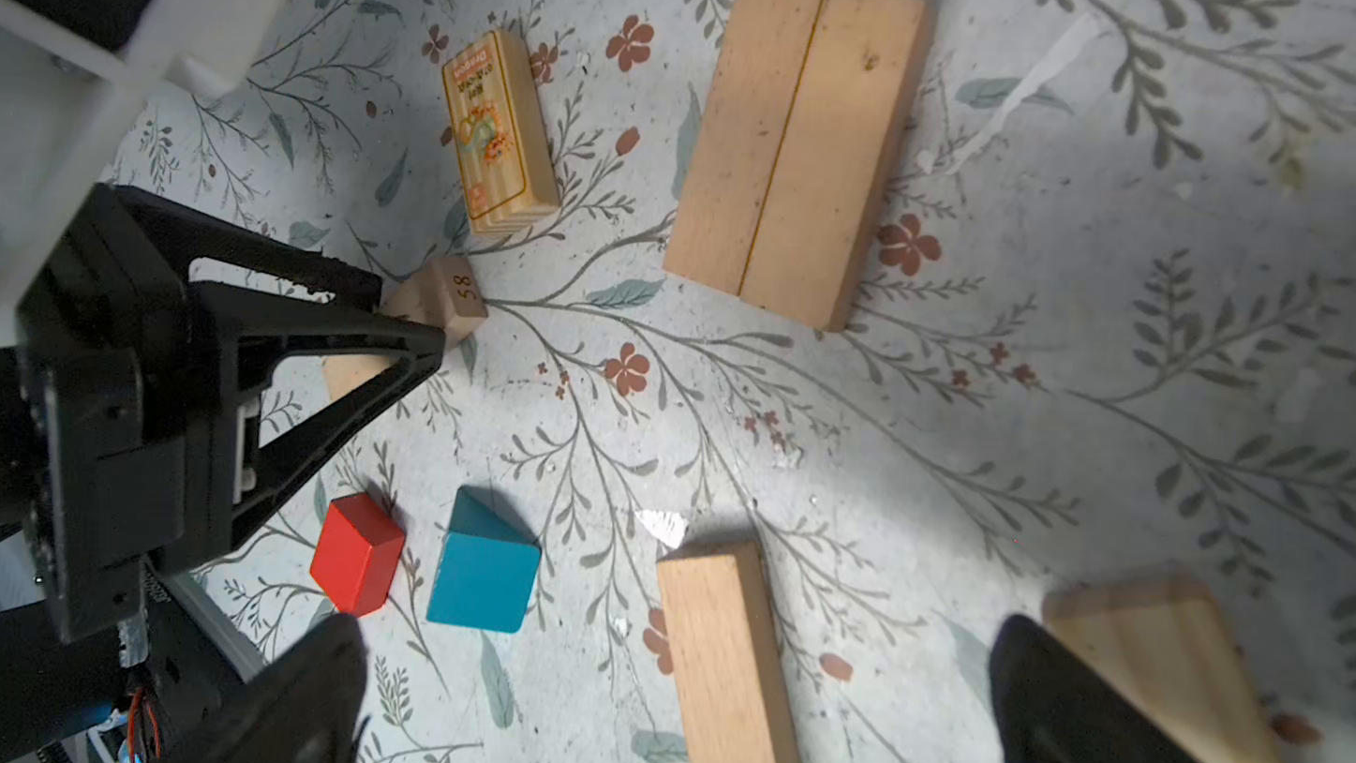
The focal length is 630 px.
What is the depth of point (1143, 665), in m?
0.117
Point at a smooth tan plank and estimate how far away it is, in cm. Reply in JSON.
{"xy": [714, 586], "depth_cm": 16.1}
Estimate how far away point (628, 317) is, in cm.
19.5
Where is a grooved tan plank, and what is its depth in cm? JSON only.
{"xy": [864, 62], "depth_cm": 14.8}
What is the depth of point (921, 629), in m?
0.149
